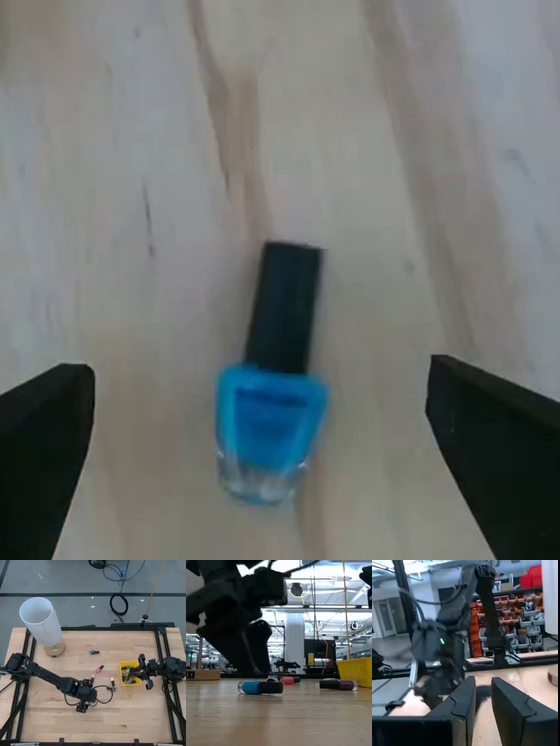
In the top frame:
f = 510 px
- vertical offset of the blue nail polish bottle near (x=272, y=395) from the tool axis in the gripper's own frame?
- down 1.1 cm
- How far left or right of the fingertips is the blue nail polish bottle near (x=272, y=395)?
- right 0.4 cm
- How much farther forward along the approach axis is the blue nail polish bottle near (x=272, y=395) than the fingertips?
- 0.8 cm
